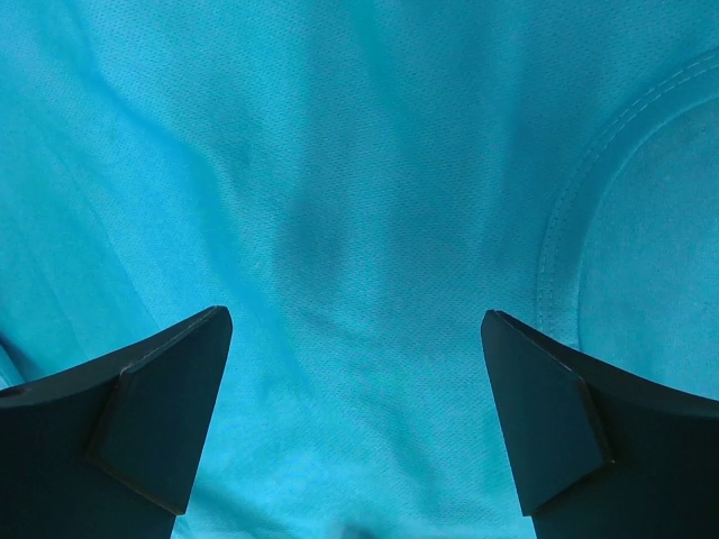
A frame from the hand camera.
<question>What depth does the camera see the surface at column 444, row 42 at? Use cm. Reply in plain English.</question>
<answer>Relative to the camera, the surface at column 444, row 42 sits at a depth of 14.1 centimetres.</answer>
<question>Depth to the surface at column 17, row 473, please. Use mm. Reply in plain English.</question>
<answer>Looking through the camera, the surface at column 17, row 473 is about 61 millimetres away.</answer>
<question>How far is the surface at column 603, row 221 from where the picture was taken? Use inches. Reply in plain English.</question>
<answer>The surface at column 603, row 221 appears at a camera distance of 5.6 inches.</answer>
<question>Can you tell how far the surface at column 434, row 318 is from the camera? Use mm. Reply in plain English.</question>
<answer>The surface at column 434, row 318 is at a depth of 176 millimetres.</answer>
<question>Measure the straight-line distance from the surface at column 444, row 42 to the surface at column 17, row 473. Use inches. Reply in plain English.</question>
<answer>A string stretched from the surface at column 444, row 42 to the surface at column 17, row 473 would measure 5.9 inches.</answer>
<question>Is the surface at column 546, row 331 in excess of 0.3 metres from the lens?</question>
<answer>No.</answer>
